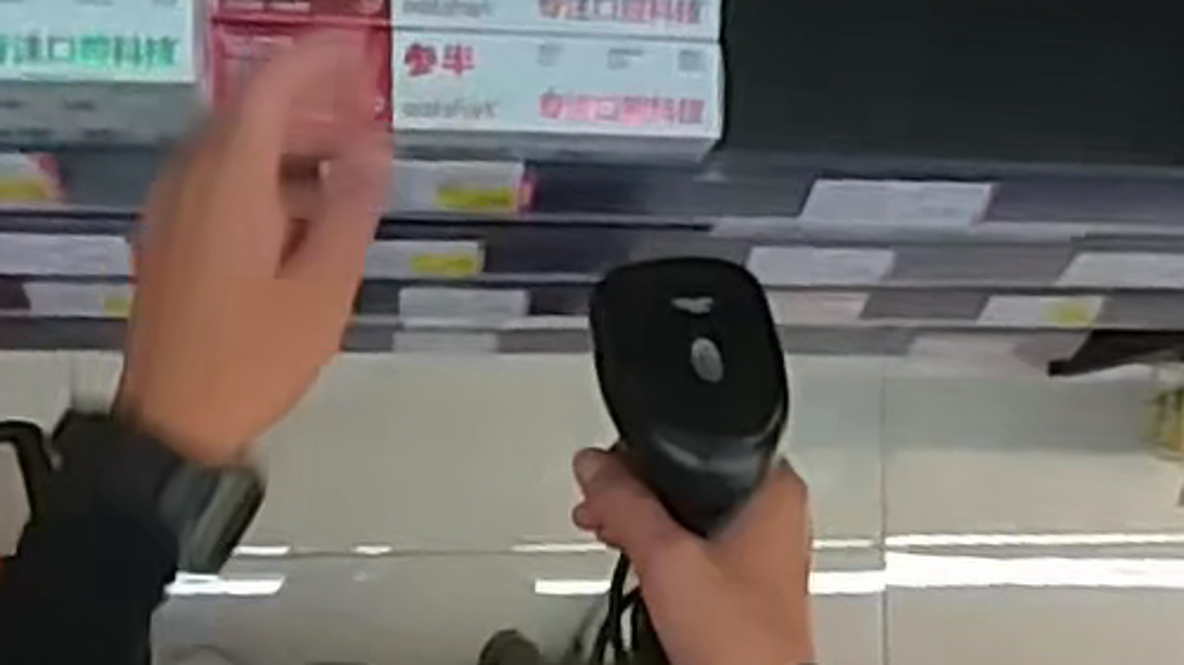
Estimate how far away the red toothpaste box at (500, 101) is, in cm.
70.3
